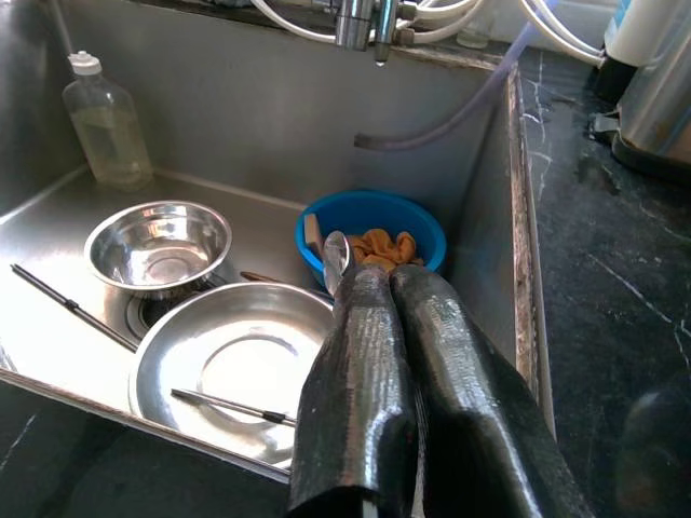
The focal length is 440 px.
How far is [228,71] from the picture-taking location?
0.495 metres

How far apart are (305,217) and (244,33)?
0.207 meters

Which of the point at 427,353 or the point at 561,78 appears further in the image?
the point at 561,78

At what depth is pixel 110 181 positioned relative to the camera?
0.583m

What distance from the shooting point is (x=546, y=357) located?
0.145 meters

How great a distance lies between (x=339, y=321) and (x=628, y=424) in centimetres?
10.9

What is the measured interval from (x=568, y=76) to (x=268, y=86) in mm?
309

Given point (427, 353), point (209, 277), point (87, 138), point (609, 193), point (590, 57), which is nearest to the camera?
point (427, 353)

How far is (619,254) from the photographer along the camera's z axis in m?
0.190

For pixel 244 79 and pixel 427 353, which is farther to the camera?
pixel 244 79

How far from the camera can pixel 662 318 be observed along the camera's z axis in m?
0.162

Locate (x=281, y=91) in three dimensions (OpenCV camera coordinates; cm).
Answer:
(-7.4, -18.8, 49.0)

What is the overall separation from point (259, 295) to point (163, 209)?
0.529 feet

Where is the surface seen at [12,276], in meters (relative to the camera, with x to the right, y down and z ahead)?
(-0.355, 0.022, 0.455)

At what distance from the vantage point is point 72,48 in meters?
0.526

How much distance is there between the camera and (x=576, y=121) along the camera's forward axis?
0.304 metres

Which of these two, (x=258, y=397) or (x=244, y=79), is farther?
(x=244, y=79)

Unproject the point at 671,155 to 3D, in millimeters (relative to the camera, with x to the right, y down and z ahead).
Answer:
(186, -58, 246)

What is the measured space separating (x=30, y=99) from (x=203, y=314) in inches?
13.51

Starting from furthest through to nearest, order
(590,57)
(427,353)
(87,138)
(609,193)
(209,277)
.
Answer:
(87,138)
(209,277)
(590,57)
(609,193)
(427,353)

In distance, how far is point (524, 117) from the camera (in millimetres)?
303

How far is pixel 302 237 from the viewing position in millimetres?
468

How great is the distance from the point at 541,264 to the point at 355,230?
355 mm
